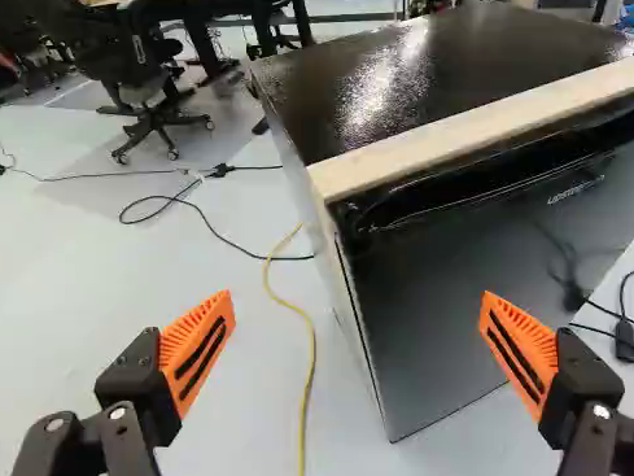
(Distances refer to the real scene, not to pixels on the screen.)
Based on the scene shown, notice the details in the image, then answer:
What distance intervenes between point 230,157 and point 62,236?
89.9 cm

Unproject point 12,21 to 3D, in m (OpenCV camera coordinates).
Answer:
(-2.848, -2.034, 3.129)

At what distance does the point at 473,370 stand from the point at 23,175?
291.1 centimetres

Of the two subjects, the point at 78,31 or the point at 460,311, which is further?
the point at 78,31

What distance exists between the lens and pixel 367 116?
30.7 centimetres

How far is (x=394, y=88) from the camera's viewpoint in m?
0.336

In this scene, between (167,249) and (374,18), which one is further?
(374,18)

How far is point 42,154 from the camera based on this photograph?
2477mm

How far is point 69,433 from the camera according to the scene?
11.2 cm

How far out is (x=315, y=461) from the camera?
771 millimetres

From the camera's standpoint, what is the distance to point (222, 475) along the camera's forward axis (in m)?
0.804

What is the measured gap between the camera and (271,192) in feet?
5.194

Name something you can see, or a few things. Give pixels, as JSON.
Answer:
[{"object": "yellow cable", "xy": [302, 418]}]

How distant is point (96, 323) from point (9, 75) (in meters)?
4.565

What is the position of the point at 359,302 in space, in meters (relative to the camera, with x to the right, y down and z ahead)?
(0.040, 0.059, 0.283)

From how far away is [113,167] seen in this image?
2.099m

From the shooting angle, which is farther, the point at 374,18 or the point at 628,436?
the point at 374,18

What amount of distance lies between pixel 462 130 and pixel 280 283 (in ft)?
3.249
